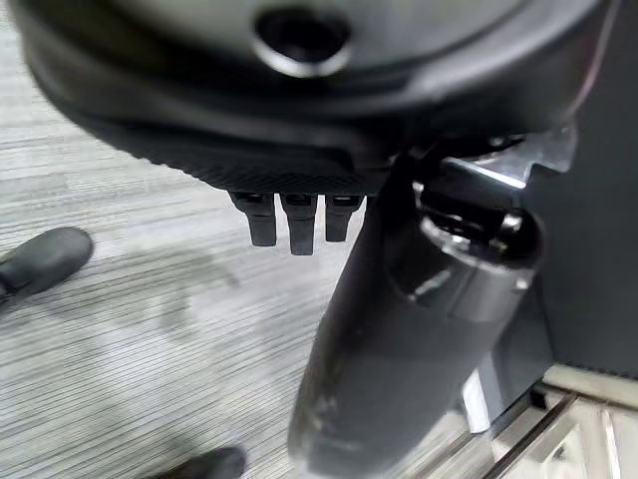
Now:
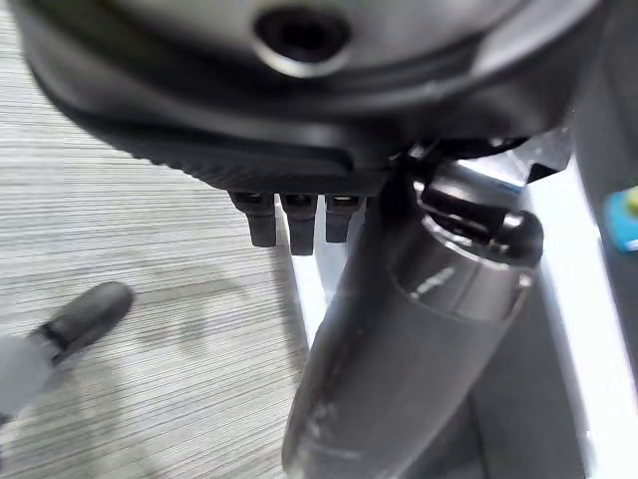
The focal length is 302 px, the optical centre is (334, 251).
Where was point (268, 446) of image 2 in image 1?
hidden
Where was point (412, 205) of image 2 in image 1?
on the gripper
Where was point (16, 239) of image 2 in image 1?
hidden
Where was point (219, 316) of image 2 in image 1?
hidden
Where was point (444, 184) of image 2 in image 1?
moved
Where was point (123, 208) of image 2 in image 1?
hidden
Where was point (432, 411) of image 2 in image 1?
on the gripper
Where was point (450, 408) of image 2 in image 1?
on the gripper
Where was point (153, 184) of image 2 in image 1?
hidden
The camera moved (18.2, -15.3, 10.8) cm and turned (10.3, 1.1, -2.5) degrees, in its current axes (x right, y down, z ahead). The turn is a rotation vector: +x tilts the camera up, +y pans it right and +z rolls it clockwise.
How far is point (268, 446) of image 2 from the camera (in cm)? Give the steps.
Same point in image 1: hidden, so can't triangulate
Depth ≈ 60.0 cm
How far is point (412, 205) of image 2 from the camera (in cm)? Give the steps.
Same point in image 1: it moves with the camera, so can't triangulate
Depth ≈ 6.2 cm
